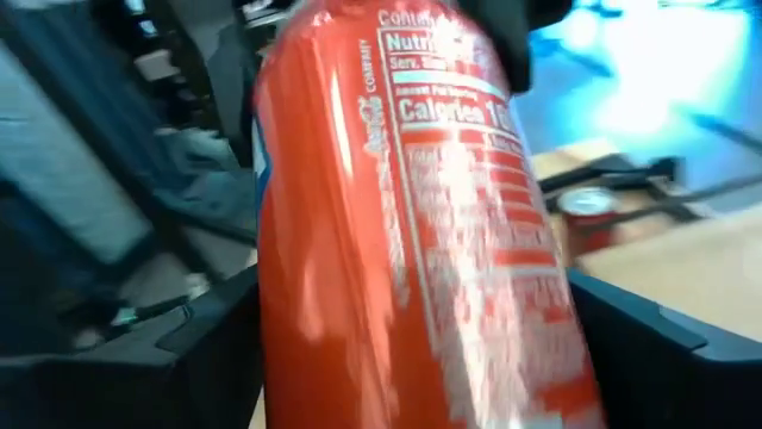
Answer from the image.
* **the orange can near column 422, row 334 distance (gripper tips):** 4.7 cm.
